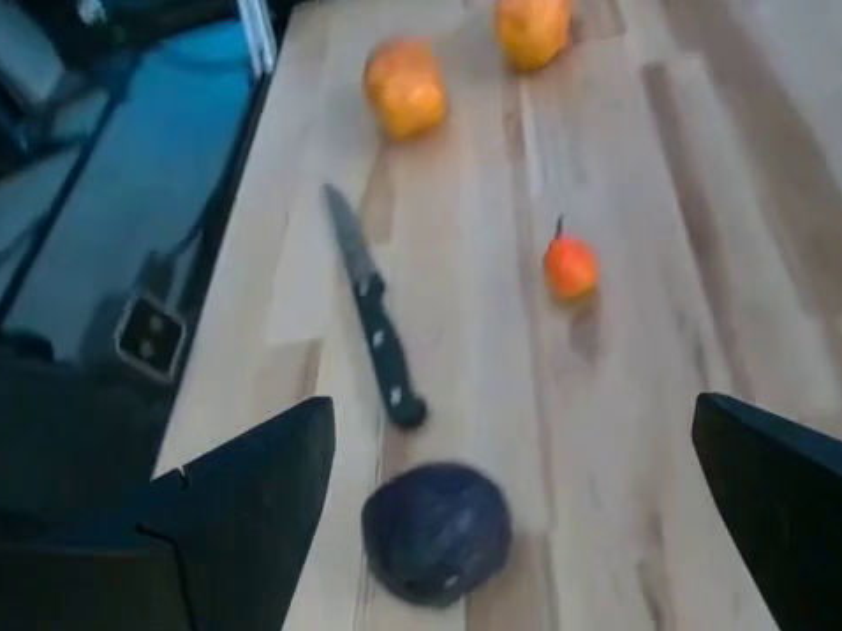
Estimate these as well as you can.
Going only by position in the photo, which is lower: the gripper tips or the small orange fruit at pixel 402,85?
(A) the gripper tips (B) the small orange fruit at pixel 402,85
(A)
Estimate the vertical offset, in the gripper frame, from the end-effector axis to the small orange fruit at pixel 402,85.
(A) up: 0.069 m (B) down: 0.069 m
(A)
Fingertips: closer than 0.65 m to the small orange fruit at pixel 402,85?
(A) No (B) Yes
(B)
